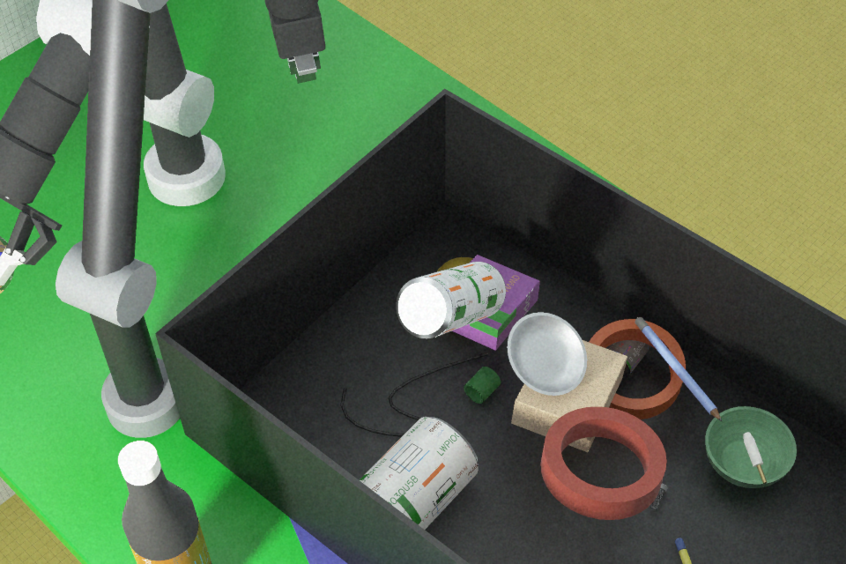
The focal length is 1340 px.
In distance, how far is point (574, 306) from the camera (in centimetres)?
140.4

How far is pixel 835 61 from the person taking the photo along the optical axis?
2788 millimetres

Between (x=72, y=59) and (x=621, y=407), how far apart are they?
0.59 metres

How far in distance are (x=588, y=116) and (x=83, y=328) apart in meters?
1.52

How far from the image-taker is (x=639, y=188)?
8.460 feet

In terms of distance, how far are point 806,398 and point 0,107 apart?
983mm

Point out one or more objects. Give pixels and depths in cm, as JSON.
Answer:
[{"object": "bowl", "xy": [547, 353], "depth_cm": 124.2}]

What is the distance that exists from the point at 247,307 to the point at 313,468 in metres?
0.21

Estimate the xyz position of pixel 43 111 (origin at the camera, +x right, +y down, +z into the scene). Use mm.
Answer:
(-331, -149, 1171)

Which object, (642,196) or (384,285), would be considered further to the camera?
(642,196)

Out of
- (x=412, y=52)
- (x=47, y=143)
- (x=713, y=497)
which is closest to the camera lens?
(x=47, y=143)

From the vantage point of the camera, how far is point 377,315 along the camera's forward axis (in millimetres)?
1400

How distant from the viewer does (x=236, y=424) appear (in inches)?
46.88

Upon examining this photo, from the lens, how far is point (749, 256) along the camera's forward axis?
2470 mm

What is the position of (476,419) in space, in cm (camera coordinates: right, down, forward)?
(5.2, 13.5, 132.0)

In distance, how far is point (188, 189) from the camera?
1.48m

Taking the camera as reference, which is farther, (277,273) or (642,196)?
(642,196)

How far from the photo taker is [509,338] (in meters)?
1.22
